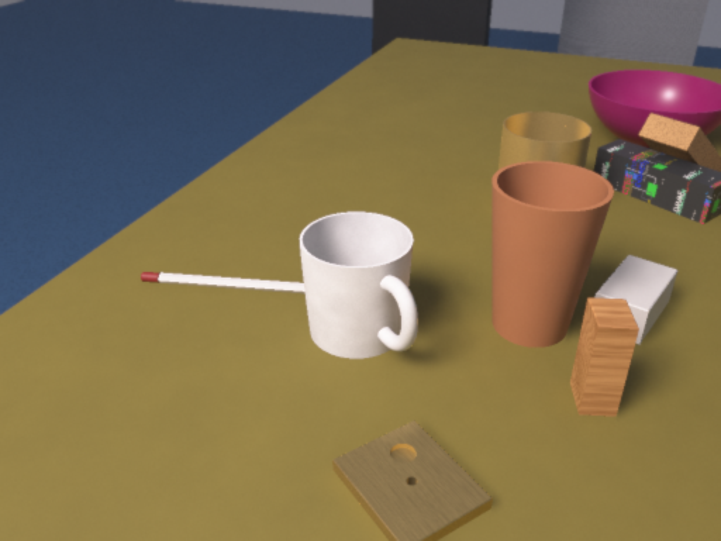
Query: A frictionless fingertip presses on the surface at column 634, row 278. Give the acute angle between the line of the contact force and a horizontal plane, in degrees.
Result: 90 degrees
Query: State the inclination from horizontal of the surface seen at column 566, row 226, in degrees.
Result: 84 degrees
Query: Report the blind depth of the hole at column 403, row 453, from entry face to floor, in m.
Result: 0.003 meters
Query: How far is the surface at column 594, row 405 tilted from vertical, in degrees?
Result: 0 degrees
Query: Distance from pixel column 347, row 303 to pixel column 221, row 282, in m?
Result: 0.134 meters
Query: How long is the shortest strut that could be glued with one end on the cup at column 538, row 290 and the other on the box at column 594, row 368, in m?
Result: 0.031 meters
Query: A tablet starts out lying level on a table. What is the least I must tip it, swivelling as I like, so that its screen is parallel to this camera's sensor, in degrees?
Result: 58 degrees
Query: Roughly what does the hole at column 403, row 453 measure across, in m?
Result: 0.014 meters
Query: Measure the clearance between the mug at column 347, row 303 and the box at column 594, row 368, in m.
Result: 0.096 meters
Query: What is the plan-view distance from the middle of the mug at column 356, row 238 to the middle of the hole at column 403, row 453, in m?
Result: 0.124 meters
